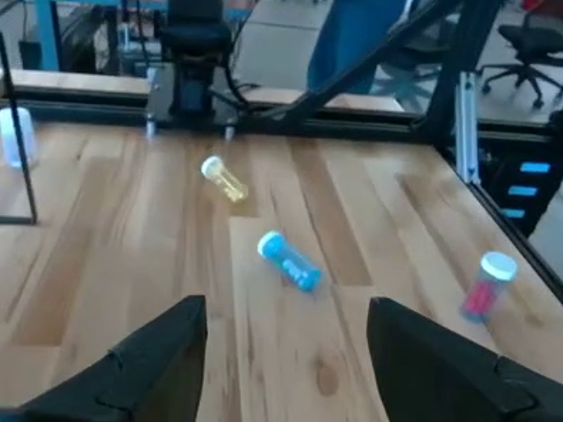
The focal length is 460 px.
For an arm entering from the right edge of the camera's view, which of the cap at (499, 264) or the yellow bottle at (214, 170) is first in line?
a) the cap b) the yellow bottle
=> a
If the gripper visits the yellow bottle at (214, 170) and then comes home, is the homeward part of the trip rightward as seen from the wrist camera?
a) no b) yes
=> b
Suppose a hand presses on the camera-view left side of the cap at (499, 264) and shoves it sideways; will the cap at (499, 264) go toward the gripper or away from the gripper?
a) away from the gripper b) toward the gripper
=> a
